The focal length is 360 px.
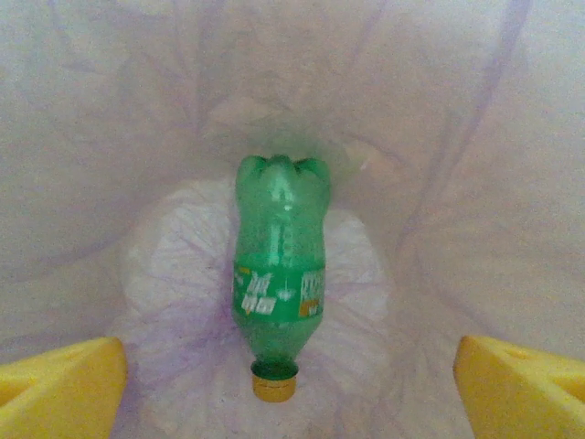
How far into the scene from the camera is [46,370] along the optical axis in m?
0.071

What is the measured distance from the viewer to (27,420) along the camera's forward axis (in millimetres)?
60

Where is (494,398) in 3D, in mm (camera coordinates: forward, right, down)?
(77, 45, 39)

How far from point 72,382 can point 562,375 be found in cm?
9.7

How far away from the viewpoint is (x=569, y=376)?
0.228 feet

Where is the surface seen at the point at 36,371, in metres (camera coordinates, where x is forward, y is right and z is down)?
(0.071, -0.050, 0.030)

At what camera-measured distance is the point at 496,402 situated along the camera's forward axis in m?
0.076

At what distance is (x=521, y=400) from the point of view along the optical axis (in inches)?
2.70

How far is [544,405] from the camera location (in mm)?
63

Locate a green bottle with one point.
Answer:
(280, 265)

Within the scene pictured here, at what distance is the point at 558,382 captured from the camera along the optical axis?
2.67 inches

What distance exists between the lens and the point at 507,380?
2.85 inches
